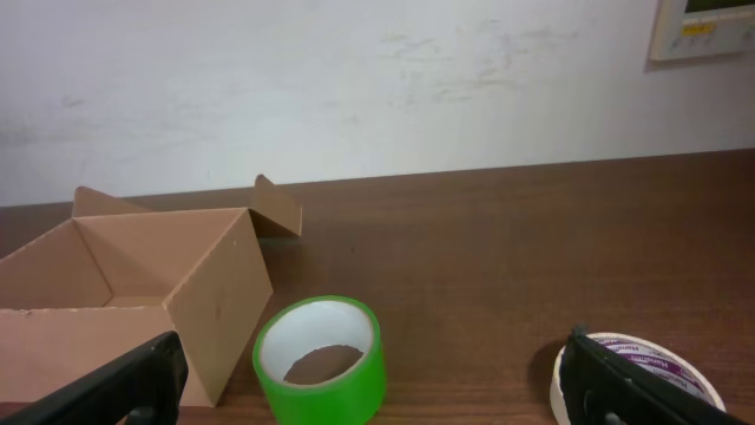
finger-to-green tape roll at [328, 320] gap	22.0 cm
